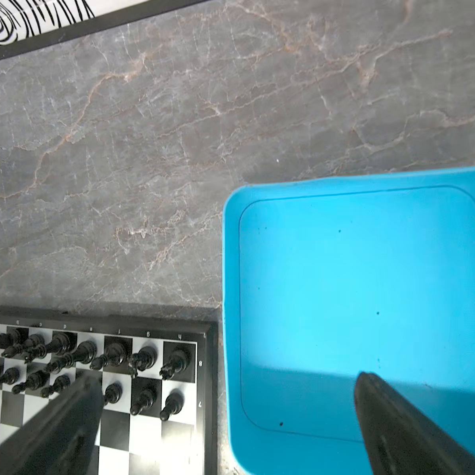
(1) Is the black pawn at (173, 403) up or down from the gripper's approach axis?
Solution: down
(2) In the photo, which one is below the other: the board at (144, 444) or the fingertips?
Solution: the board at (144, 444)
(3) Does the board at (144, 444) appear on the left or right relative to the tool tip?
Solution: left
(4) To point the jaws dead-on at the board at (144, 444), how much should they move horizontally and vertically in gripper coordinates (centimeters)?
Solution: left: 7, down: 18
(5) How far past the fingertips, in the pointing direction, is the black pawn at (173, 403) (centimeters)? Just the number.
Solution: 8
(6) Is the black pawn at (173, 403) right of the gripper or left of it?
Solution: left
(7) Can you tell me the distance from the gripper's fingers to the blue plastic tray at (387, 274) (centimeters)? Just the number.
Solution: 17
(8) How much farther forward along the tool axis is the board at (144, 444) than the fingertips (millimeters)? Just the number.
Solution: 74
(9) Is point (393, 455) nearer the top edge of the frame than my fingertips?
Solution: no
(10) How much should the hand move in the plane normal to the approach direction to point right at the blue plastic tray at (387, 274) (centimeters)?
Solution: right: 13, down: 3
